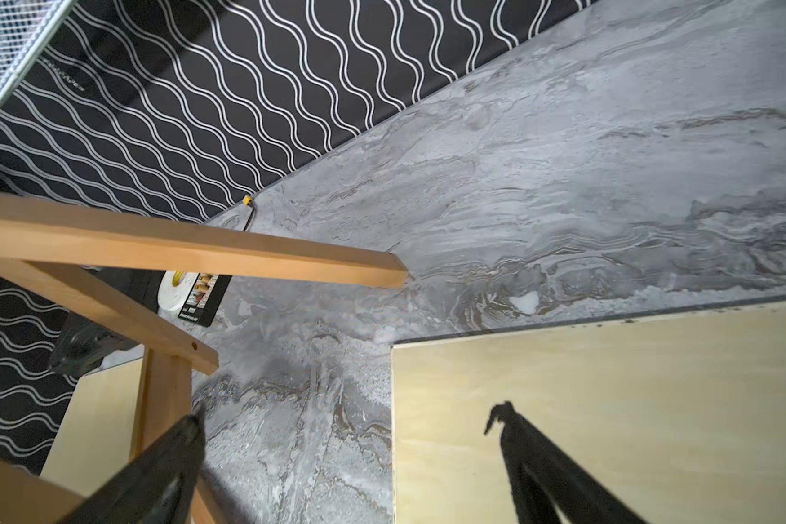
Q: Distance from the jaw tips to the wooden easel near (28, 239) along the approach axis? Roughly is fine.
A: 3 centimetres
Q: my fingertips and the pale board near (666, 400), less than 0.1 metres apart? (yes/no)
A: No
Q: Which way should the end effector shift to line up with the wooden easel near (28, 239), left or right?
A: Left
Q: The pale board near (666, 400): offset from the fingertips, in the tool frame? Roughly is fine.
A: 19 centimetres to the right, 7 centimetres down, 7 centimetres forward
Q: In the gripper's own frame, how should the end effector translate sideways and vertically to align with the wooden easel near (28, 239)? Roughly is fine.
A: 11 centimetres to the left, 5 centimetres up
